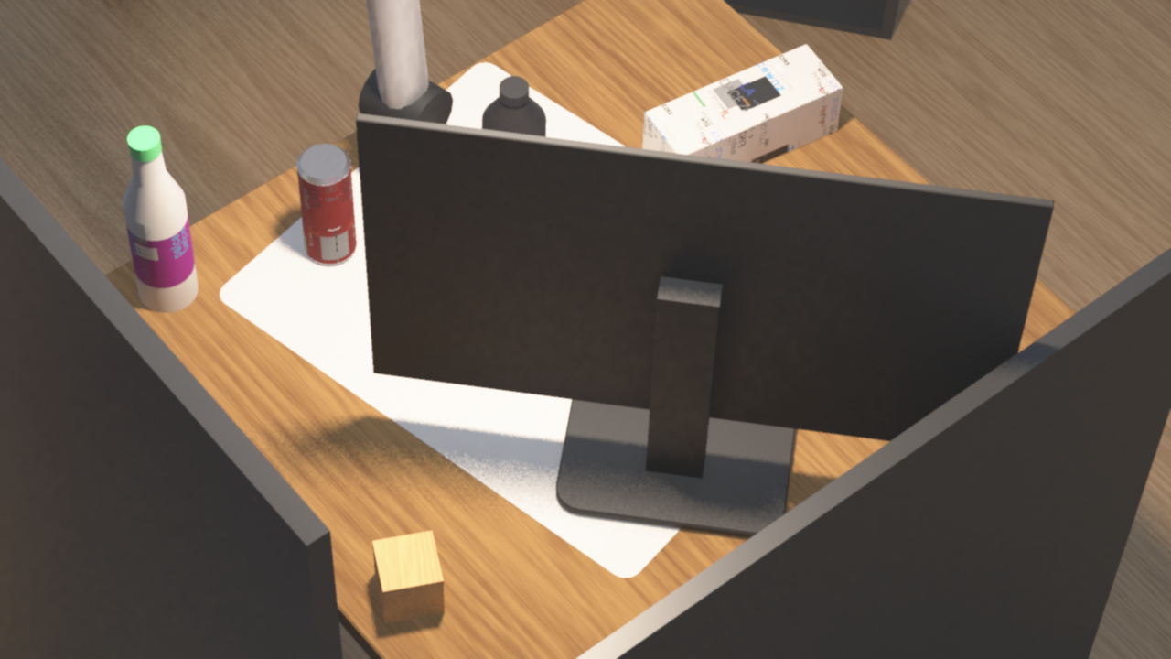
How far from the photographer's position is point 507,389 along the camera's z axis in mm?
2611

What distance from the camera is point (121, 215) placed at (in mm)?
3894

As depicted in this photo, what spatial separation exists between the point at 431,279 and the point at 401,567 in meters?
0.264

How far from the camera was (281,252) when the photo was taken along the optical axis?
2803 mm

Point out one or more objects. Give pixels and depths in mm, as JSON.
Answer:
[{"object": "cube", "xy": [408, 577], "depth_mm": 2509}, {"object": "bottle", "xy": [158, 228], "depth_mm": 2649}]

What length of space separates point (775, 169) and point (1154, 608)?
4.738ft

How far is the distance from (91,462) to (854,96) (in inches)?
78.59

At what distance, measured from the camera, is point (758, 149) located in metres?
2.865

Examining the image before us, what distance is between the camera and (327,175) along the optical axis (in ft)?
8.829

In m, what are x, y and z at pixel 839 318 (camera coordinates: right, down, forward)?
(0.226, -0.010, 2.451)

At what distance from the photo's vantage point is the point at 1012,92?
406.9 cm

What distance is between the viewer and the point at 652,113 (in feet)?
9.299

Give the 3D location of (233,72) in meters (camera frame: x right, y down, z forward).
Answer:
(-0.518, -0.378, 4.061)

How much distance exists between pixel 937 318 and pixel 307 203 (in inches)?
26.06

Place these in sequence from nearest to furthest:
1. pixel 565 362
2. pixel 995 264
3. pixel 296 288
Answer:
pixel 995 264
pixel 565 362
pixel 296 288

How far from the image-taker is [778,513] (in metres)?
2.613

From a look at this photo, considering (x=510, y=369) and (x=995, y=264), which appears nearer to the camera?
(x=995, y=264)
